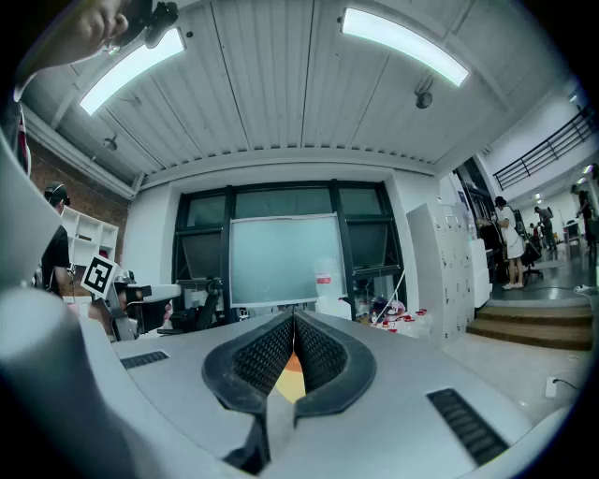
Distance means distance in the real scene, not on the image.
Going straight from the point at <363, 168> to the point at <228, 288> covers 2.60 metres.
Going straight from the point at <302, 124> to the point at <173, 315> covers 2.83 metres.
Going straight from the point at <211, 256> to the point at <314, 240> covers 1.56 metres.
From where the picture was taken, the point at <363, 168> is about 1.90 metres away.
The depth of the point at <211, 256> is 1.94 metres.
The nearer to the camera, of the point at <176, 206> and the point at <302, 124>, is the point at <302, 124>.
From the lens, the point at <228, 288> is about 1.74 metres away.
